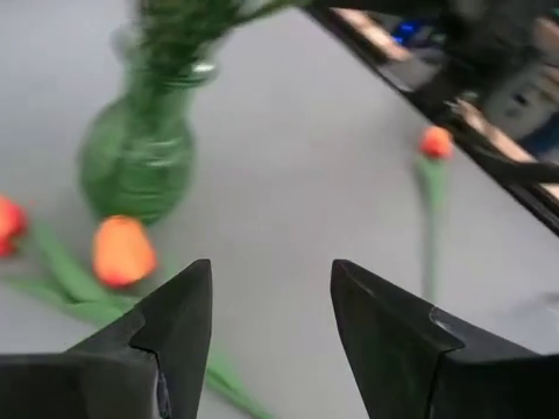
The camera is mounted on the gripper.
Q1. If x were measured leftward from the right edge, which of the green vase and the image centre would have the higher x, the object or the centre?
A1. the object

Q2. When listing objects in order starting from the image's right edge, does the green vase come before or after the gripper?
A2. after

